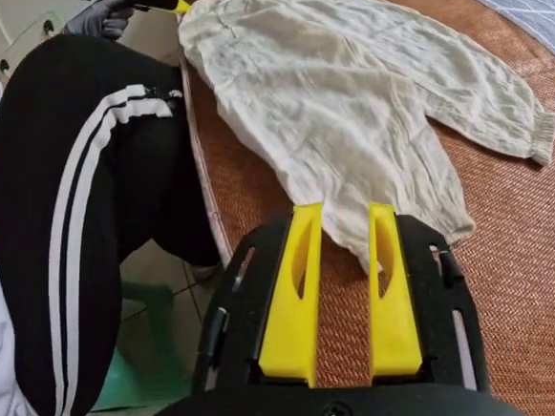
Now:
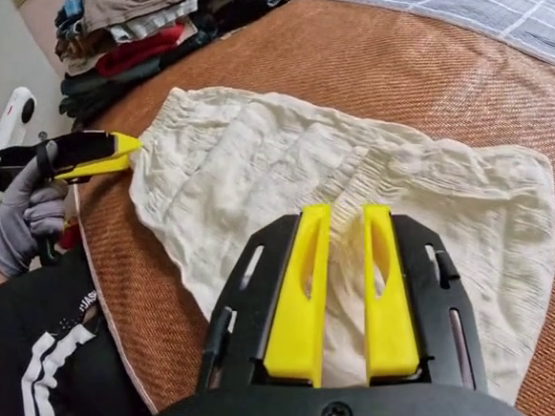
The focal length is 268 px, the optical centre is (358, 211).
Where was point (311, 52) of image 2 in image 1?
[412, 6]
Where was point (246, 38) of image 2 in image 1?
out of view
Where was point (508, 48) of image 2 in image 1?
out of view
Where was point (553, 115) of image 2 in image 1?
out of view
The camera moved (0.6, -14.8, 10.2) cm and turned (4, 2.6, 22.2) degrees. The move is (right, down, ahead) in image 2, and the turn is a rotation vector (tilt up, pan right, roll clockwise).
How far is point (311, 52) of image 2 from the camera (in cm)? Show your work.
Match in image 1: (412, 6)
Lens distortion: too large to triangulate
Depth by eye ≈ 42.7 cm
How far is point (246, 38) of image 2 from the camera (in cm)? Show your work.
Match in image 1: out of view, so can't triangulate
Depth by eye ≈ 50.1 cm
